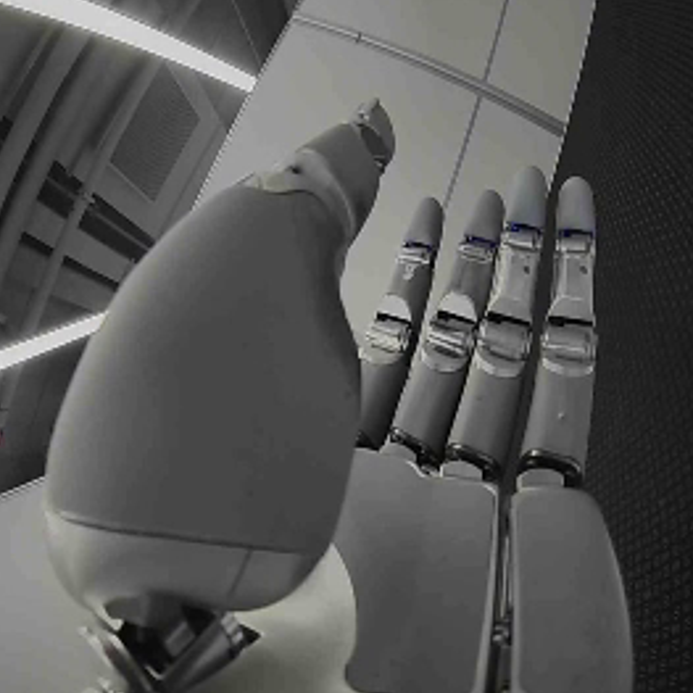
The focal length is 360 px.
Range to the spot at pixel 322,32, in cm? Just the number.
117
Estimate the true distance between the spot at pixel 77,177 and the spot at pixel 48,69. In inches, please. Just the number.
33
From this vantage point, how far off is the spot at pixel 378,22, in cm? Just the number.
112
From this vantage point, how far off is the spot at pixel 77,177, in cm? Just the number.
192
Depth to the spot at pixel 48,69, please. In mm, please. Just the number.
1189
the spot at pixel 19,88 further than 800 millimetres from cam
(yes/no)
yes
